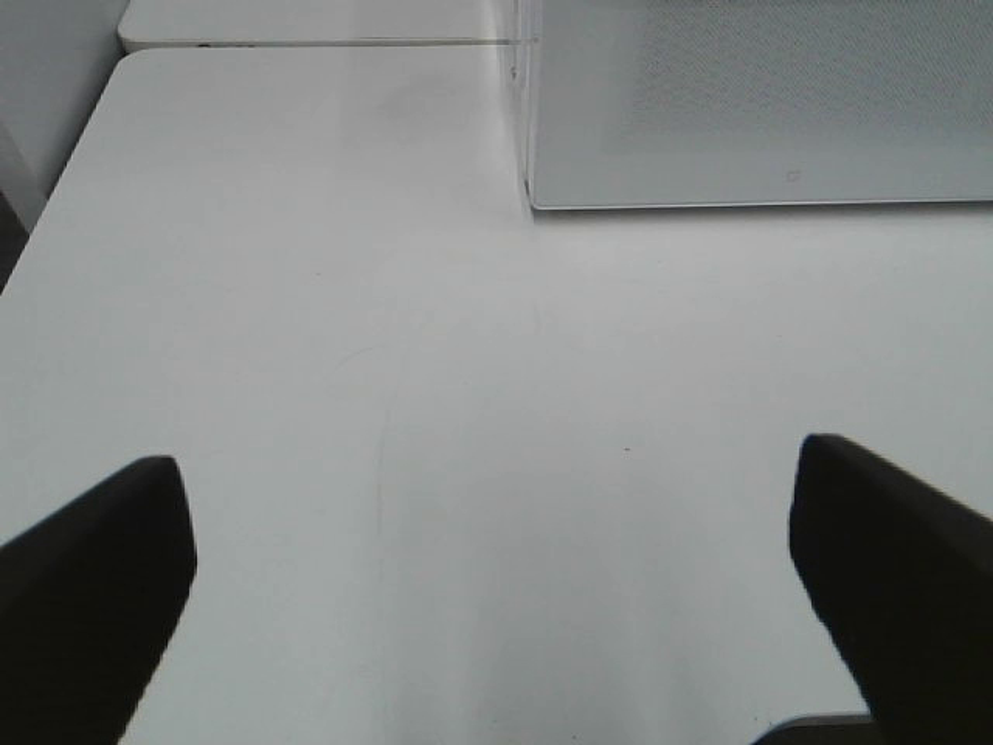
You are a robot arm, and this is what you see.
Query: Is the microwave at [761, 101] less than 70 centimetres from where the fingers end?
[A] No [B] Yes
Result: B
